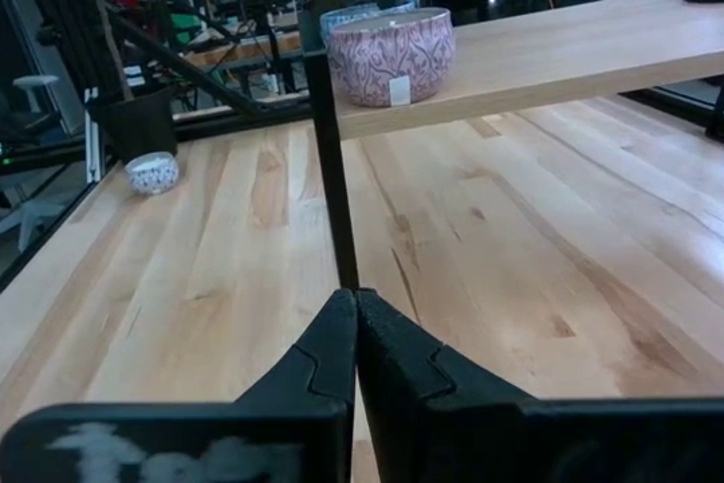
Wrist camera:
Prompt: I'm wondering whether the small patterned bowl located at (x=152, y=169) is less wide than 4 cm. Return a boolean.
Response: False

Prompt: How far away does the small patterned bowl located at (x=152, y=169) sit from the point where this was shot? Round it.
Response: 54 cm.

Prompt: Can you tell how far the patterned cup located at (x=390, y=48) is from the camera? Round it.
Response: 19 cm.

